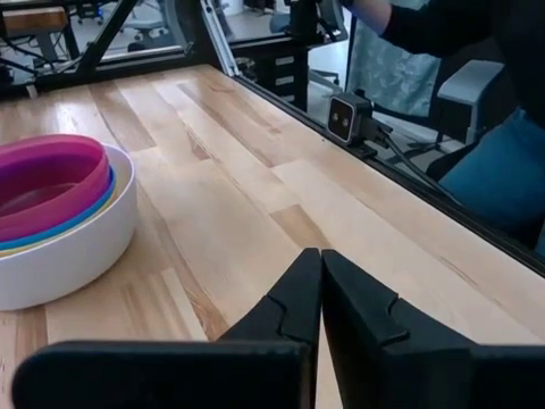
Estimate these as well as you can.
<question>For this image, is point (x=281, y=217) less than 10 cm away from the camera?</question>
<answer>no</answer>
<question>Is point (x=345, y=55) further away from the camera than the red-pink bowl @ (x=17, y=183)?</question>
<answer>yes</answer>
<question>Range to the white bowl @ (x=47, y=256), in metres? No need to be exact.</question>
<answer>About 0.23 m.</answer>
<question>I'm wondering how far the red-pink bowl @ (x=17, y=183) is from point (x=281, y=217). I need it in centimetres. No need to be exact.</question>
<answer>Estimated: 23 cm.</answer>
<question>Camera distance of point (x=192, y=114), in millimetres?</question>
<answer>Around 536 mm.</answer>
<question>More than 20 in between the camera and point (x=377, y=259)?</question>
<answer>no</answer>
